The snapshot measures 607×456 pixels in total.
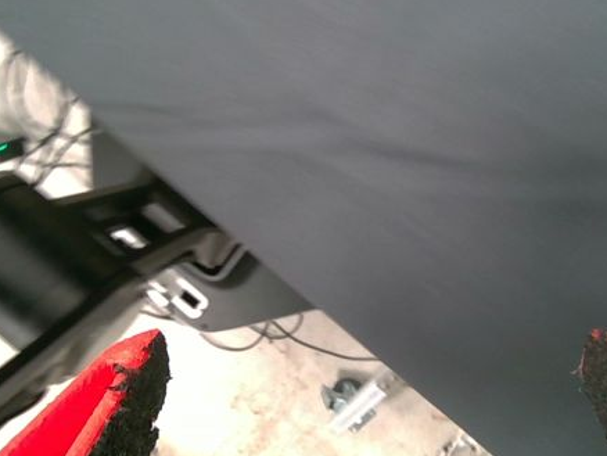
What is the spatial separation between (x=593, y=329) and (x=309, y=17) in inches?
5.59

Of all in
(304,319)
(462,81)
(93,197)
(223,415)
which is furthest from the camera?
(223,415)

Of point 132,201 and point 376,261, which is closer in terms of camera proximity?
point 376,261

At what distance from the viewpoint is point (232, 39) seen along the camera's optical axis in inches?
7.22

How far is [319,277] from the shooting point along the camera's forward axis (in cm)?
20.9

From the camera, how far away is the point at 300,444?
5.317ft

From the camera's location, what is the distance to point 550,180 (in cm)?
16.5

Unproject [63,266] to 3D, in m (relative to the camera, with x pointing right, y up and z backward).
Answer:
(-0.213, -0.034, -0.483)

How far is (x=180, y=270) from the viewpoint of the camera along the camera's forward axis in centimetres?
100.4

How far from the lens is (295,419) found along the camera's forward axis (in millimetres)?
1587

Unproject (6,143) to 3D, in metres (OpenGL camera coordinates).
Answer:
(-0.839, 0.239, -1.537)

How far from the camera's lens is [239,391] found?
1627 mm

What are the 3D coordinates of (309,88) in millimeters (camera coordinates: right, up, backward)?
(2, 47, -181)

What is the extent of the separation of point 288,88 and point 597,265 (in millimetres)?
119

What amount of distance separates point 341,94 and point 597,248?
9.8 cm

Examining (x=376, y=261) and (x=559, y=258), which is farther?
(x=376, y=261)

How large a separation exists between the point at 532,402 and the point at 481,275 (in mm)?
56

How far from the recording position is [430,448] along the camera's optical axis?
57.42 inches

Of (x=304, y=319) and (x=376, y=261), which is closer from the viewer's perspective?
(x=376, y=261)

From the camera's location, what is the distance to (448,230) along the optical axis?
0.601 ft

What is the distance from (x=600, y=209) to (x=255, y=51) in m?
0.124

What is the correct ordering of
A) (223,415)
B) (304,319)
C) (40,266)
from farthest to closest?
1. (223,415)
2. (304,319)
3. (40,266)

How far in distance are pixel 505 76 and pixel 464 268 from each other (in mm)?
66
